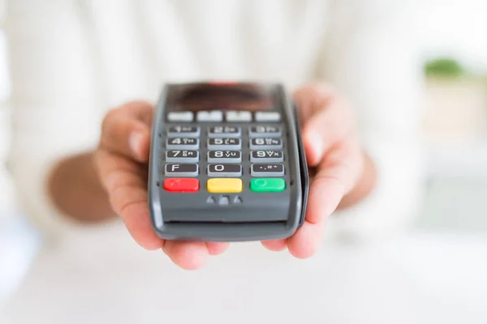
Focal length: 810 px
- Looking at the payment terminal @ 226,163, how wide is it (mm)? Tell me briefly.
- In reality, the payment terminal @ 226,163 is 86 mm wide.
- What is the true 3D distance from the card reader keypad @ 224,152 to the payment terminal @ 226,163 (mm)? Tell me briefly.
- The Euclidean distance from the card reader keypad @ 224,152 to the payment terminal @ 226,163 measures 11 mm.
